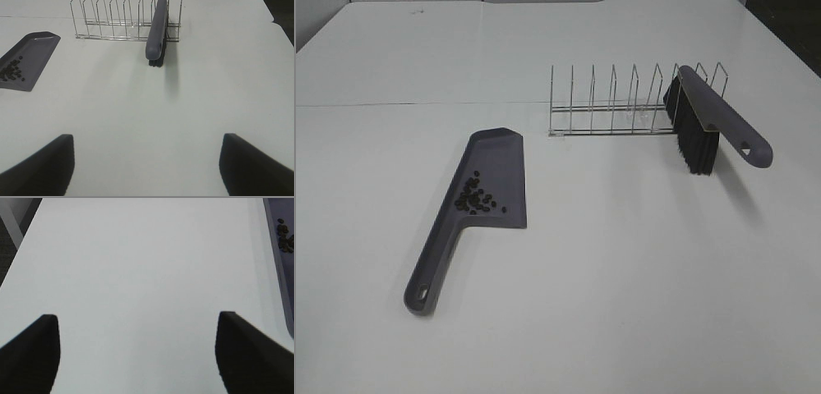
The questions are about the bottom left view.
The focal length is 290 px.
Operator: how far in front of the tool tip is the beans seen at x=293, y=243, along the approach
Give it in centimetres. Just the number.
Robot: 35.3
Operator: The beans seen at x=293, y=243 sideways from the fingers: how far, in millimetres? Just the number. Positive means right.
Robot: 261
